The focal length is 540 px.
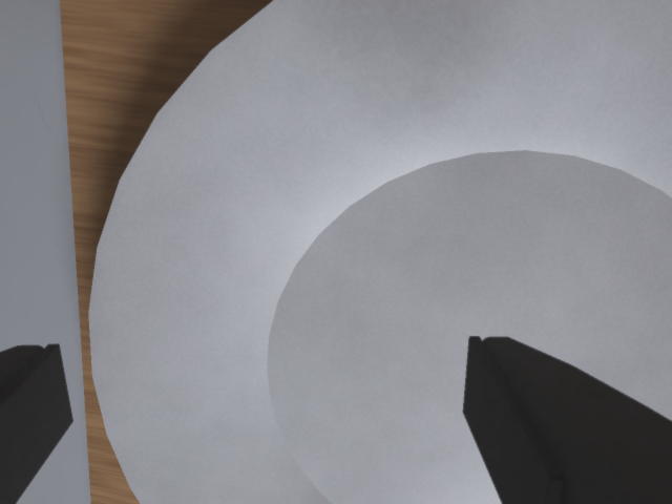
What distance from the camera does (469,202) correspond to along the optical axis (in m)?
0.145

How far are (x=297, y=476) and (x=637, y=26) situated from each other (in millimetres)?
159

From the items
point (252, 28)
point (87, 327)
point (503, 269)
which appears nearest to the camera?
point (252, 28)

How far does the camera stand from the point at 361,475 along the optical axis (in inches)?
6.99

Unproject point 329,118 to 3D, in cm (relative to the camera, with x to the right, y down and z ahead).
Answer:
(-0.2, -3.3, 13.6)

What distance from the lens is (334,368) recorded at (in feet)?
0.545

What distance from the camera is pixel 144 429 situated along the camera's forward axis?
17.1 cm

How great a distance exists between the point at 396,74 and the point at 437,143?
0.068ft

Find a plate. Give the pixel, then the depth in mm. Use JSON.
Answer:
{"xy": [382, 243], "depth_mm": 151}

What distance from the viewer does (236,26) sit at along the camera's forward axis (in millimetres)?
142

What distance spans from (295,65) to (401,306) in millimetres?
72

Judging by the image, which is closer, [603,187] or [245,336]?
[603,187]

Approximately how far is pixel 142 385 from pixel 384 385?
0.074 m

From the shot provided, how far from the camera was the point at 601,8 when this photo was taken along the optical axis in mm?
120

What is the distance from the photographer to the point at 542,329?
15.4 cm

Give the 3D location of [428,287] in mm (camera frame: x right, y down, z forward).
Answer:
(26, 10, 154)

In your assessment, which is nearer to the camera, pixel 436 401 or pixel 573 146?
pixel 573 146

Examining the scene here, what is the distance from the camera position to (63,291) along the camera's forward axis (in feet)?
0.575
